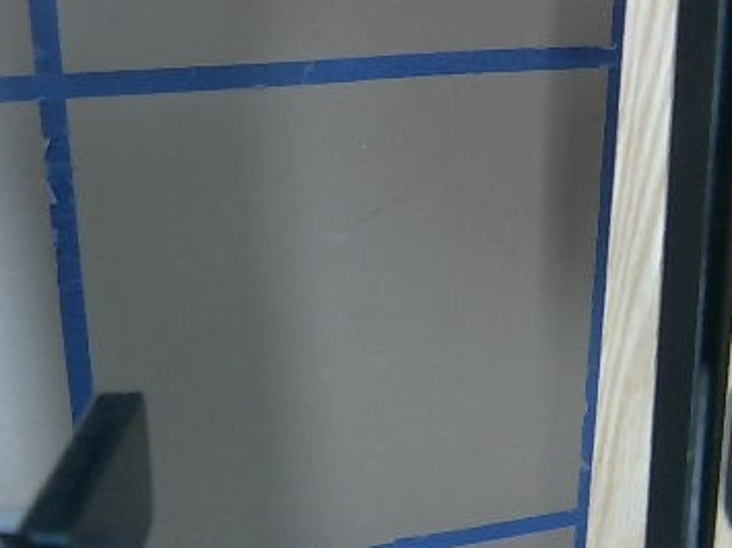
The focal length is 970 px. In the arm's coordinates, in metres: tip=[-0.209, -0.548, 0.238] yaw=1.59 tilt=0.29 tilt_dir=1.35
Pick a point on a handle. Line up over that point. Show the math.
Handle: pixel (704, 202)
Going straight down, the gripper lands at: (240, 118)
Error right in the image ≈ 0.045 m
Error up in the image ≈ 0.032 m (measured in the arm's xy plane; from this camera angle, the point appears below the landing spot)
Image right, in the arm's axes = (cos(yaw), sin(yaw)) = (cos(1.59), sin(1.59)) = (-0.019, 1.000)
Image up, in the arm's axes = (-sin(yaw), cos(yaw)) = (-1.000, -0.019)
Move = error right × image right + error up × image up = 0.045 × (-0.019, 1.000) + 0.032 × (-1.000, -0.019) = (-0.033, 0.044) m
Goal = tip + move = (-0.209, -0.548) + (-0.033, 0.044) = (-0.242, -0.504) m
Length of the move = √((-0.033)² + 0.044²) = 0.055 m
Already lined up (within 0.02 m)? 0.055 ≥ 0.02, so no
